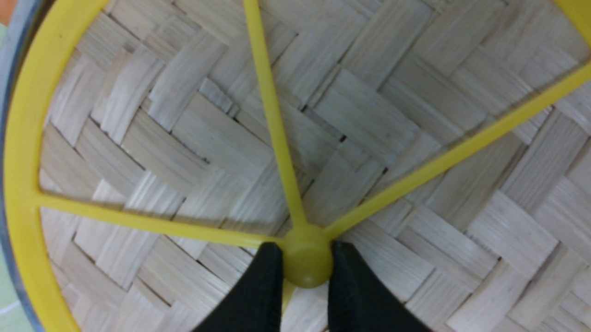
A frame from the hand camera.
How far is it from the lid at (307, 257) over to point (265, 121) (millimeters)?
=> roughly 42mm
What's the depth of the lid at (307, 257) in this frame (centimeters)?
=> About 11.6cm.
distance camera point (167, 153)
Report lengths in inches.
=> Roughly 5.2in from the viewpoint.
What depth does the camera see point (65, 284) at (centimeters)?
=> Close to 15.0cm.
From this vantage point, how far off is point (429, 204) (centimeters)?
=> 11.9cm or so.
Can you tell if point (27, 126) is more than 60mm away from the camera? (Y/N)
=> Y
